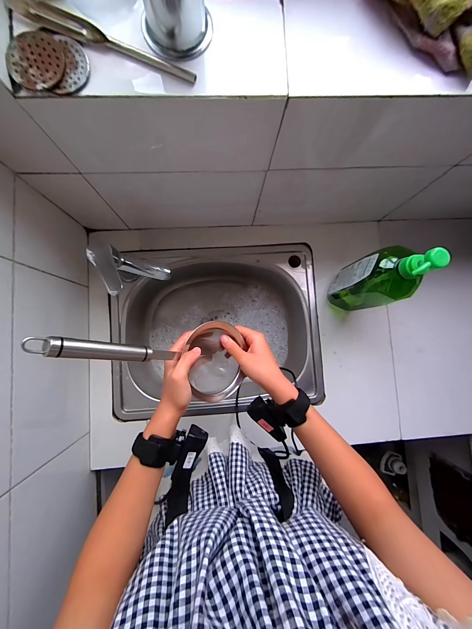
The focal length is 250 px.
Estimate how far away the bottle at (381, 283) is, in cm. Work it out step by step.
Opposite edges: (327, 295), (451, 256)
Physical size ≈ 25.2 cm
Size in the image = √((451 - 327)² + (295 - 256)²) = 130 px
Distance = focal length × physical size / size in the image = 250 × 25.2 / 130 = 48.5 cm
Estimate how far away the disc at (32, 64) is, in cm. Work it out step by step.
Opposite edges: (35, 29), (35, 92)
Physical size ≈ 6.5 cm
Size in the image = 92 - 29 = 63 px
Distance = focal length × physical size / size in the image = 250 × 6.5 / 63 = 25.8 cm
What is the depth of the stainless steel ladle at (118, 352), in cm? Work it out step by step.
Opposite edges: (22, 349), (246, 349)
Physical size ≈ 28.4 cm
Size in the image = 246 - 22 = 224 px
Distance = focal length × physical size / size in the image = 250 × 28.4 / 224 = 31.7 cm
